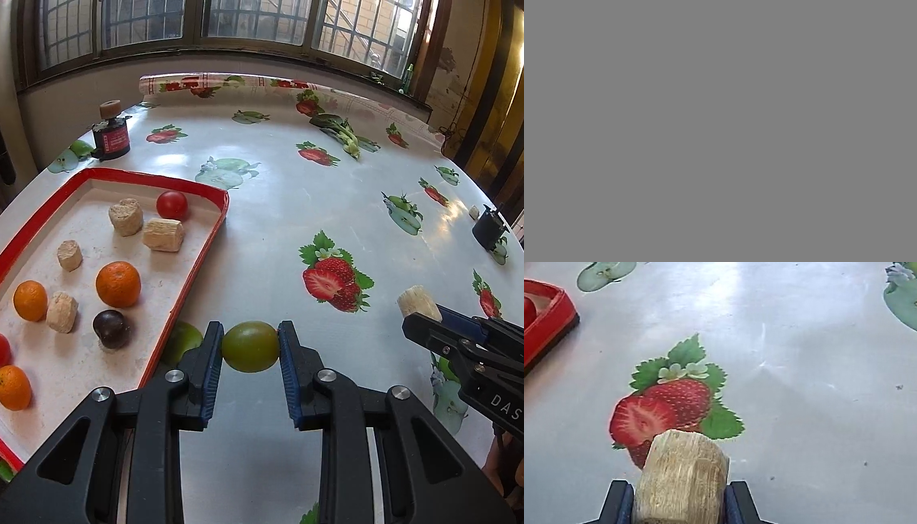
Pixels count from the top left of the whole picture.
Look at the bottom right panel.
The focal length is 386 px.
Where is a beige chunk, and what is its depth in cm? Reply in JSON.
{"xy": [681, 501], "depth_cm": 10.9}
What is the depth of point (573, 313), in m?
0.283
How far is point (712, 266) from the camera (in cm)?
29.2
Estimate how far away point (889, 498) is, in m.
0.144
